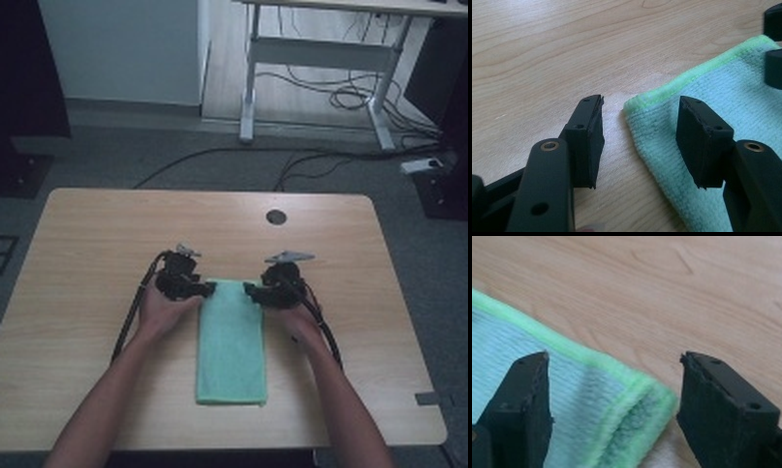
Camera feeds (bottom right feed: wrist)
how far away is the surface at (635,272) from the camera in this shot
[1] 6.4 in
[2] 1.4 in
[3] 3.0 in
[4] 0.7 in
1
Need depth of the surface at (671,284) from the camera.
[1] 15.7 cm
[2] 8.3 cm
1
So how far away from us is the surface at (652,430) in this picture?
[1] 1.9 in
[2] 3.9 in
2
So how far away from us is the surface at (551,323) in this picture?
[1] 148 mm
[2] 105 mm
1
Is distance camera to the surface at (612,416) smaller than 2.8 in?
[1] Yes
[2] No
2
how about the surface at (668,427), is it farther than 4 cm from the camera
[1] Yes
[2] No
1
